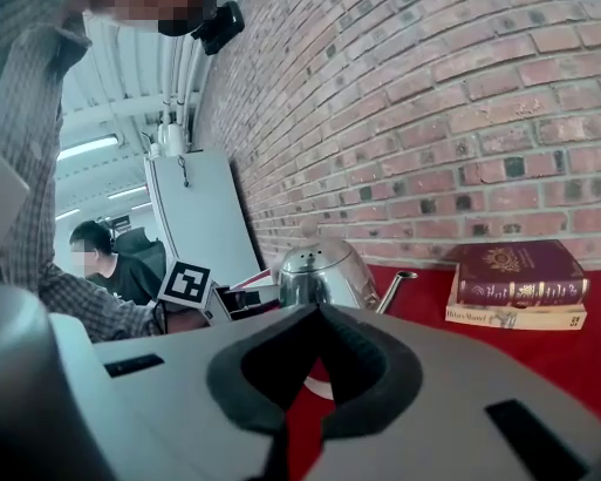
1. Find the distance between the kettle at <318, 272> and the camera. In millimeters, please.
About 196 millimeters.
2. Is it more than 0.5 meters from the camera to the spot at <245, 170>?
yes
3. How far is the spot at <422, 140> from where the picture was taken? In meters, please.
The depth is 0.300 meters.
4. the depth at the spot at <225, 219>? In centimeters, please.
Roughly 115.2 centimeters.
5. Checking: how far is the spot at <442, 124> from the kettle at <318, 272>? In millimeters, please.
They're about 394 millimeters apart.
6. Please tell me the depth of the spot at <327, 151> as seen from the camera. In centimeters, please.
53.1 centimeters or so.
